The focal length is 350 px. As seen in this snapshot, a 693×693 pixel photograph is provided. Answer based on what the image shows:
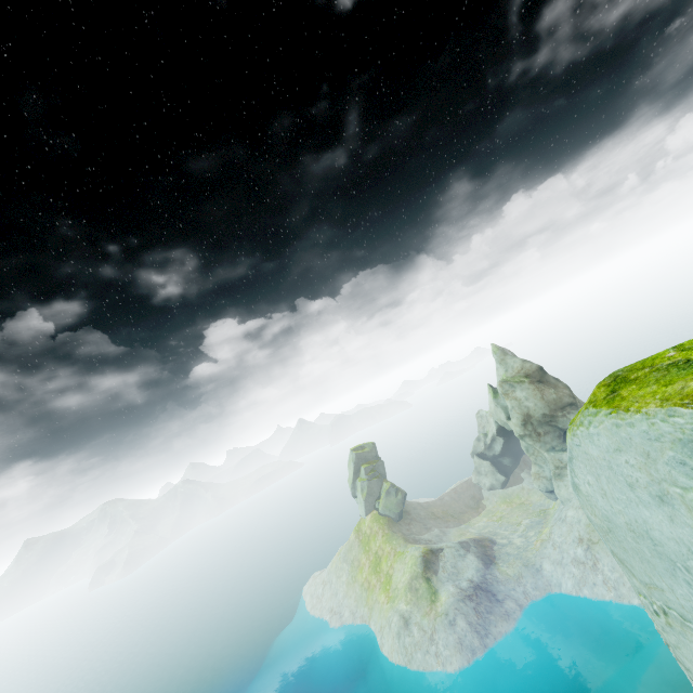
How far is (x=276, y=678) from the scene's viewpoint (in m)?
65.1

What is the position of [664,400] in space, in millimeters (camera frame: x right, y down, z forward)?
(1879, 317, 2049)

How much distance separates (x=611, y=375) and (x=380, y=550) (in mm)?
77848

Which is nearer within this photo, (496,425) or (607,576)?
(607,576)

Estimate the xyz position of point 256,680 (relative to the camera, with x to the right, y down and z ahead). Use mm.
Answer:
(-17727, 65496, 67938)

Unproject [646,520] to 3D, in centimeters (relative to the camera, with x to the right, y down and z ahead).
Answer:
(207, 120, 238)

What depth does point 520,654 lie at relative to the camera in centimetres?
4372

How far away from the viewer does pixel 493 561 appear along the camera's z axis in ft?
186

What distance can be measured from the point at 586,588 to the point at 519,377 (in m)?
33.1

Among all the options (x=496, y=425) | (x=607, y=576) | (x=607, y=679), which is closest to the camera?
(x=607, y=679)

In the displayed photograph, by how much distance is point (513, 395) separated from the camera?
215ft

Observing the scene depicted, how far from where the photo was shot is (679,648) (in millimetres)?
2676

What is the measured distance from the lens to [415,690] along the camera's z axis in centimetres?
4684

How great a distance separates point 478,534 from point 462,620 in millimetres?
20490

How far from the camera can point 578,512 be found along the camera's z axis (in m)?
52.8

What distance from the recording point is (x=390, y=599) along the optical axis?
58969 millimetres

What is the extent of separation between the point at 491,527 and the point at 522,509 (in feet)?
24.4

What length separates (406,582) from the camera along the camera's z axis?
57438mm

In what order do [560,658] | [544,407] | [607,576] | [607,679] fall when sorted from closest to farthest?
[607,679] → [560,658] → [607,576] → [544,407]

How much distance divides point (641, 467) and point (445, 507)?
87.7 m

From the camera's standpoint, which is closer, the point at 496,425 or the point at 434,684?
the point at 434,684

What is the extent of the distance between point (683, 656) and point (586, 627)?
199 feet

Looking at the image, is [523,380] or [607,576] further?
[523,380]
